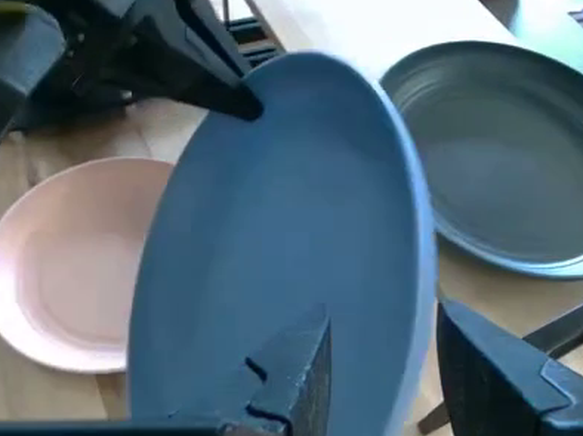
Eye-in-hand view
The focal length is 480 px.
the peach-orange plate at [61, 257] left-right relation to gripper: Left.
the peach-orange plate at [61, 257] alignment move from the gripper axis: Left: 24.8 centimetres, then down: 10.0 centimetres.
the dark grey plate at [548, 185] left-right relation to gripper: Right.
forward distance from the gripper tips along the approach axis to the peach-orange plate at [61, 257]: 27.4 centimetres.
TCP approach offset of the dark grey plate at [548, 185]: 19.9 centimetres.
